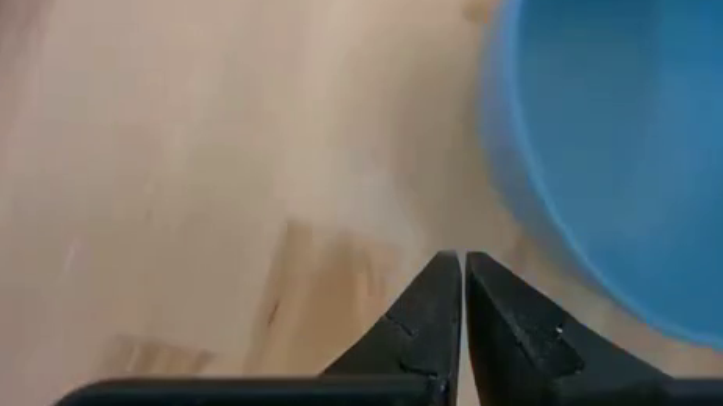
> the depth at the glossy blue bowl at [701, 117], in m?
About 0.195 m
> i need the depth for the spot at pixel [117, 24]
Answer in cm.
About 17.4 cm
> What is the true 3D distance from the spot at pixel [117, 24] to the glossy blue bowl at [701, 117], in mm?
About 225 mm
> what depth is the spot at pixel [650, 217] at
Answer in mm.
About 188 mm
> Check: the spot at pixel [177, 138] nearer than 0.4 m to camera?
Yes
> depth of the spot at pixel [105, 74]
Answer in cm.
About 17.2 cm
